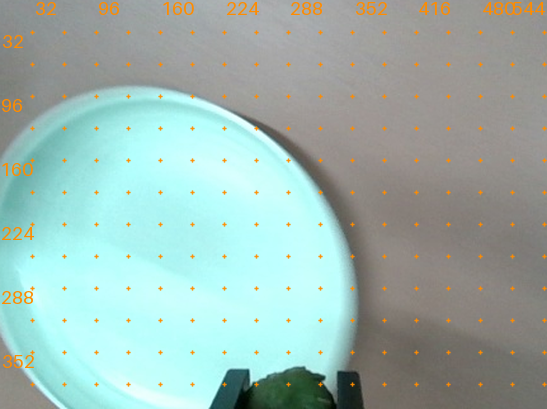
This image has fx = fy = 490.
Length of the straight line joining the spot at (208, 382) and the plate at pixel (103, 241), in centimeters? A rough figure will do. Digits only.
10
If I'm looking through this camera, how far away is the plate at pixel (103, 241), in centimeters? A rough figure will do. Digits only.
28
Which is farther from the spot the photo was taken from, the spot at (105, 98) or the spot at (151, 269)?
spot at (151, 269)
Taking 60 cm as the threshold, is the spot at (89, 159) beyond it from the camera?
No
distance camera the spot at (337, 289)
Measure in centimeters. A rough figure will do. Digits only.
24
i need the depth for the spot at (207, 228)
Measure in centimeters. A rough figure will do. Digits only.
27
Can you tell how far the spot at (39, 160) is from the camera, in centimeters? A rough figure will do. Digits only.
27
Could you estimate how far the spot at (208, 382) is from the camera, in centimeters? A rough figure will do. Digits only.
28
